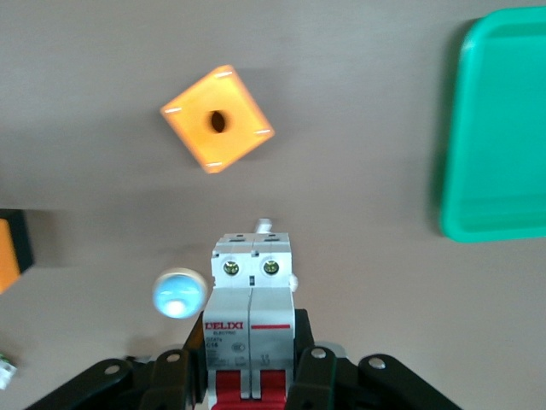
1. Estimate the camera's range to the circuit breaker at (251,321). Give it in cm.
Around 12.8 centimetres.
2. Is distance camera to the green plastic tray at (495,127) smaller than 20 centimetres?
No.
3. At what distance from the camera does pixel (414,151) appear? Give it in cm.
40.2 centimetres or so.
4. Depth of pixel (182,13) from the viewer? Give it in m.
It's roughly 0.334 metres from the lens.
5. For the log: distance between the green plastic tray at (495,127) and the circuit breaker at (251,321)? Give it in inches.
Just about 16.2 inches.
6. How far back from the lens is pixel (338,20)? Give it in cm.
Somewhere near 34.7 centimetres.
